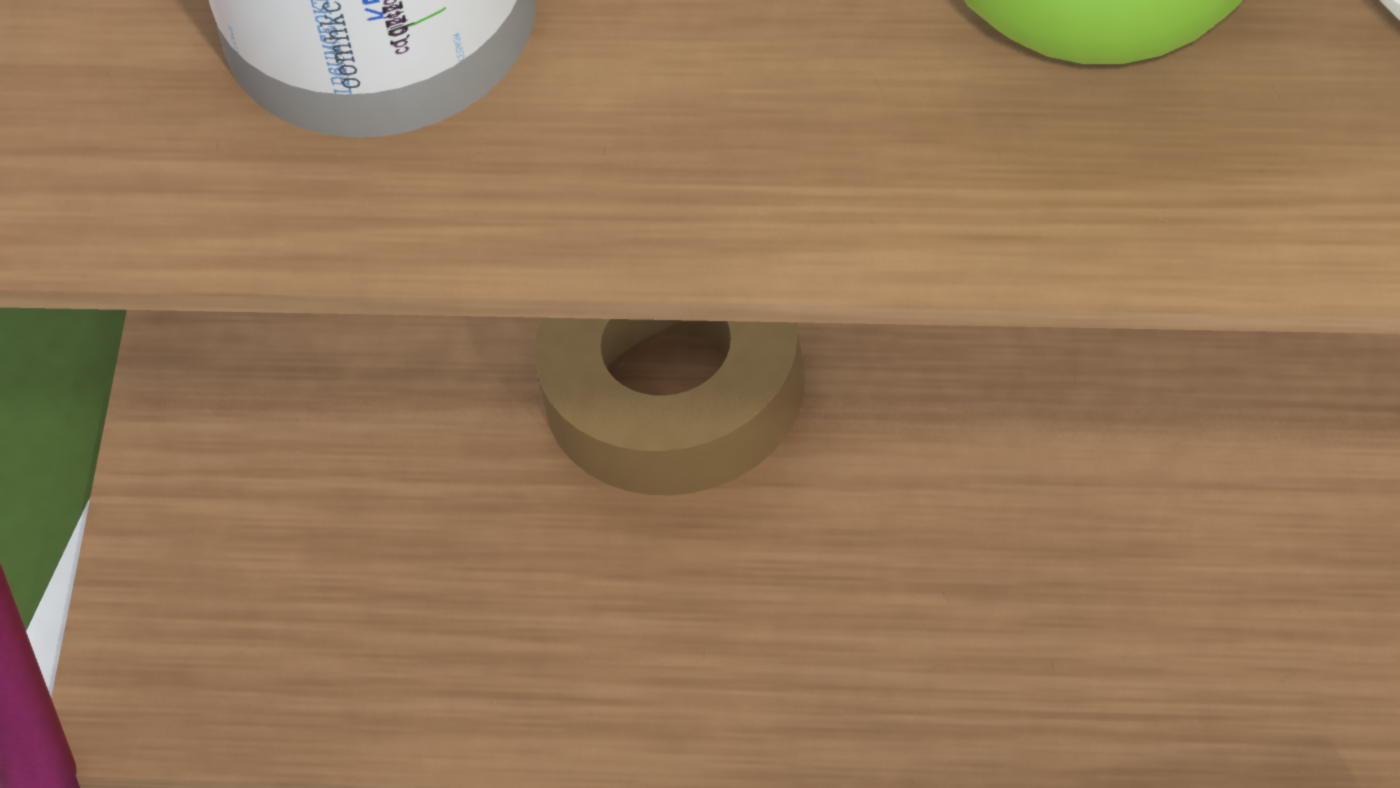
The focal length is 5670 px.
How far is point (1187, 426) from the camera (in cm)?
137.6
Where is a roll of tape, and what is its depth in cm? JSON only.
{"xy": [673, 426], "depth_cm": 136.9}
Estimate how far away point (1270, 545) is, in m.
1.35
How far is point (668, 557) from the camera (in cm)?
137.1
